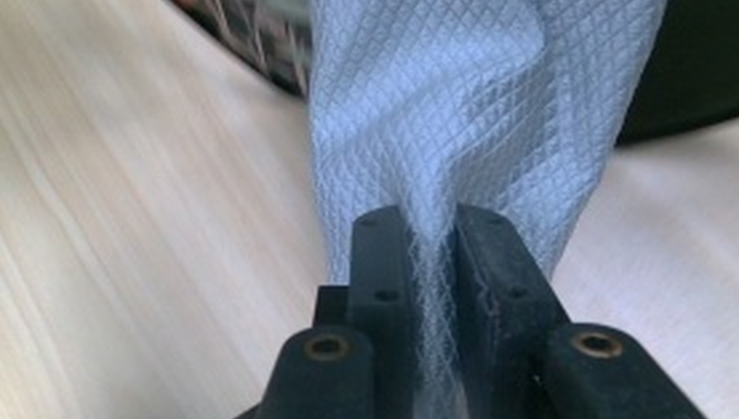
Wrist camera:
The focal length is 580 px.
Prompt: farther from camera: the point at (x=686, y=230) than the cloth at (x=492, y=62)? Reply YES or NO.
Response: YES

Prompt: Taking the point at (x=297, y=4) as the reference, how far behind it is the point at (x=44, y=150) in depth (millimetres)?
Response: 57

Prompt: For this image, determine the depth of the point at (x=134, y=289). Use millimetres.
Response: 175

